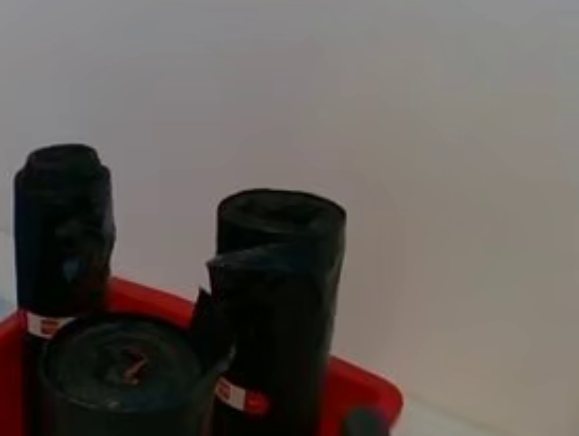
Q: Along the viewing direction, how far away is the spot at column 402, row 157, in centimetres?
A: 44.7 cm
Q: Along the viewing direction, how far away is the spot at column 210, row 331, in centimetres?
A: 23.5 cm
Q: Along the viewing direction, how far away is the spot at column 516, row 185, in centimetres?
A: 42.7 cm
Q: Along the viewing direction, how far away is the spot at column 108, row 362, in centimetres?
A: 21.7 cm
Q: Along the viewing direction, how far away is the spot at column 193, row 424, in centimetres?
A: 21.5 cm
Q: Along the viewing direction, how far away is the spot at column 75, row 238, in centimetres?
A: 32.9 cm
